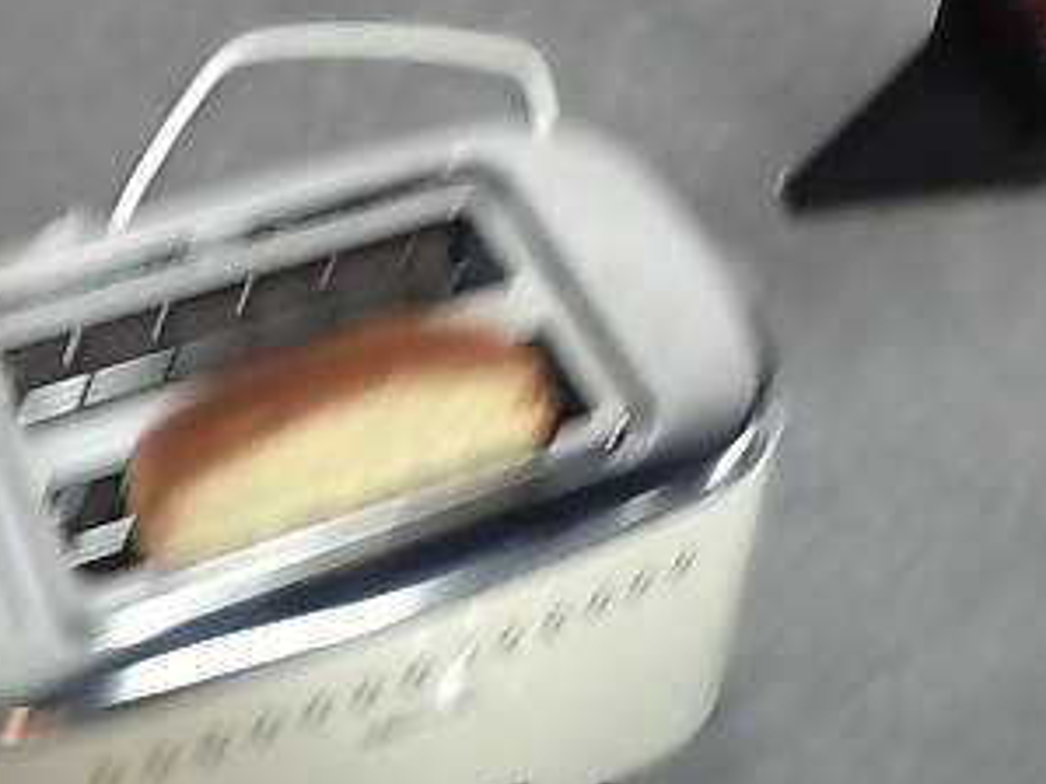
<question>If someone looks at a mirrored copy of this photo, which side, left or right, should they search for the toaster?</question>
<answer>Right.</answer>
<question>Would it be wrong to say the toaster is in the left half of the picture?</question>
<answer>No.</answer>
